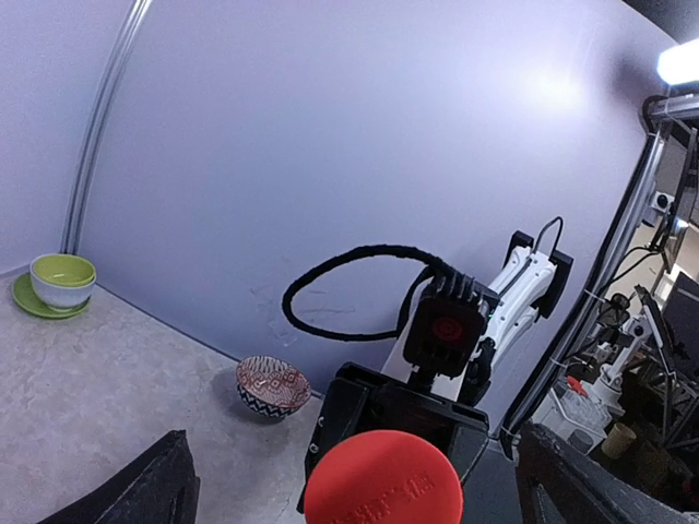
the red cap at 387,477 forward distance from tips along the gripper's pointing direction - 0.7 centimeters
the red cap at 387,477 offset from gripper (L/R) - right: 1.0 centimeters
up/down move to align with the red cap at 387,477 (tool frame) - down: 2.4 centimeters
